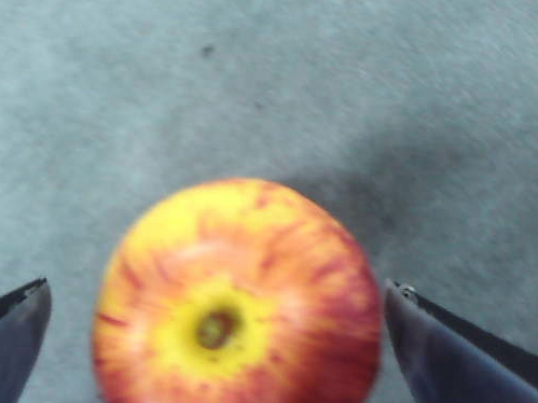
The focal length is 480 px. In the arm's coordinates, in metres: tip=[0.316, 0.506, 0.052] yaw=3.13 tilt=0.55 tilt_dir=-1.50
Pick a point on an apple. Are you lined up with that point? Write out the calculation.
Apple: at (236, 309)
Where the gripper would land: (228, 292)
Gap right in the image ≈ 0.003 m
Gap up in the image ≈ -0.003 m
Image right, in the arm's axes = (cos(yaw), sin(yaw)) = (cos(3.13), sin(3.13)) = (-1.000, 0.012)
Image up, in the arm's axes = (-sin(yaw), cos(yaw)) = (-0.012, -1.000)
Move = gap right · image right + gap up · image up = 0.003 · (-1.000, 0.012) + (-0.003) · (-0.012, -1.000) = (-0.003, 0.003) m
New position = tip + move = (0.316, 0.506) + (-0.003, 0.003) = (0.313, 0.509) m
Length of the move = √((-0.003)² + 0.003²) = 0.004 m
Lined up (within 0.02 m)? 0.004 < 0.02, so yes
